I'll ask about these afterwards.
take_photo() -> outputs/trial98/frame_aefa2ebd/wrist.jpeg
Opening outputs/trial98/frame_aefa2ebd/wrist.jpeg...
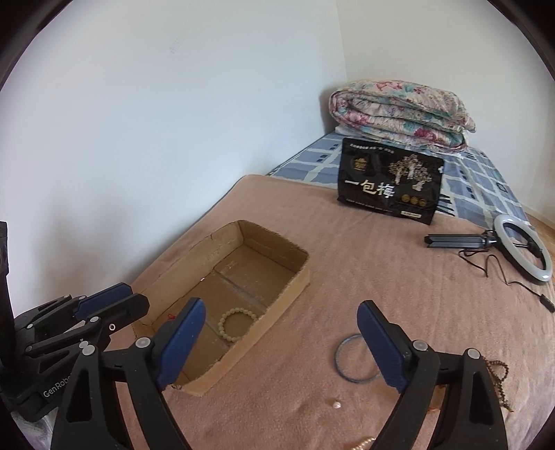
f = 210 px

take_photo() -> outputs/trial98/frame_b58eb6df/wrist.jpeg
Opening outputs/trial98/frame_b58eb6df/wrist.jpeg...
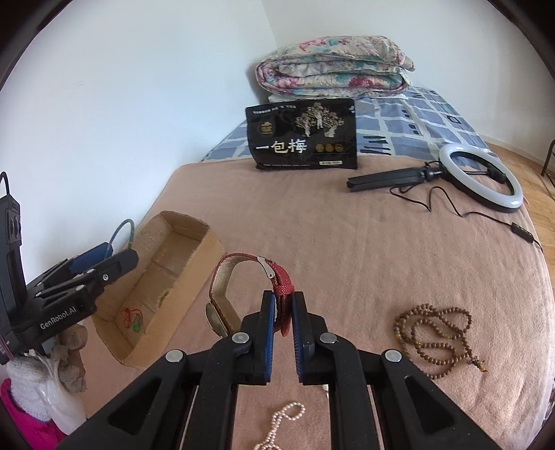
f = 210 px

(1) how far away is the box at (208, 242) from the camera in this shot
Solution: The box at (208, 242) has a depth from the camera of 306mm.
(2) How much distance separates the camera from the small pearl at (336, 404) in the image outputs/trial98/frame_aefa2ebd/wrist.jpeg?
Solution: Relative to the camera, the small pearl at (336, 404) in the image outputs/trial98/frame_aefa2ebd/wrist.jpeg sits at a depth of 189mm.
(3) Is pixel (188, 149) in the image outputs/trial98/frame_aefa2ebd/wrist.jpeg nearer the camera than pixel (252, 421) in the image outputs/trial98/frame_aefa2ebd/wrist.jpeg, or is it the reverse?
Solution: Of pixel (188, 149) in the image outputs/trial98/frame_aefa2ebd/wrist.jpeg and pixel (252, 421) in the image outputs/trial98/frame_aefa2ebd/wrist.jpeg, the one in front from the camera's view is pixel (252, 421) in the image outputs/trial98/frame_aefa2ebd/wrist.jpeg.
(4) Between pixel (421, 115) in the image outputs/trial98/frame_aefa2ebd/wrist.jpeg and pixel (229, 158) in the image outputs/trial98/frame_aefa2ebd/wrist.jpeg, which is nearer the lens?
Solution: For pixel (229, 158) in the image outputs/trial98/frame_aefa2ebd/wrist.jpeg versus pixel (421, 115) in the image outputs/trial98/frame_aefa2ebd/wrist.jpeg, closer to the camera is pixel (229, 158) in the image outputs/trial98/frame_aefa2ebd/wrist.jpeg.
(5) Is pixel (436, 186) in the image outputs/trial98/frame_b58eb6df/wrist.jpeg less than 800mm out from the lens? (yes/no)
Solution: yes
